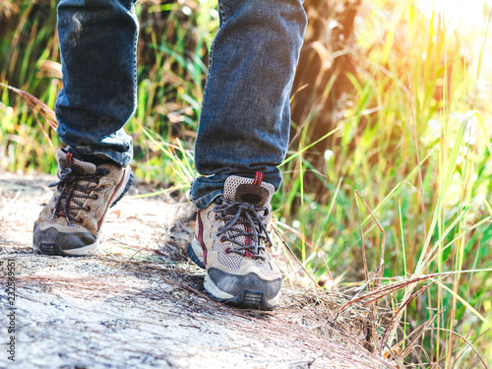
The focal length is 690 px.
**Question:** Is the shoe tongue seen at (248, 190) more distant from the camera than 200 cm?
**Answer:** no

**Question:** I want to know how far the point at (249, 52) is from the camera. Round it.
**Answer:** 99 cm

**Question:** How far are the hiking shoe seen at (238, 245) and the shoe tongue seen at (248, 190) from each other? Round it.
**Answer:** 8 cm

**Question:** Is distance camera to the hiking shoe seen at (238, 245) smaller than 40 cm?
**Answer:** no

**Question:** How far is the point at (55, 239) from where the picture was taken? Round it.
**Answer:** 106 cm

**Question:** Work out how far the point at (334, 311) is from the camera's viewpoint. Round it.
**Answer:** 101 cm

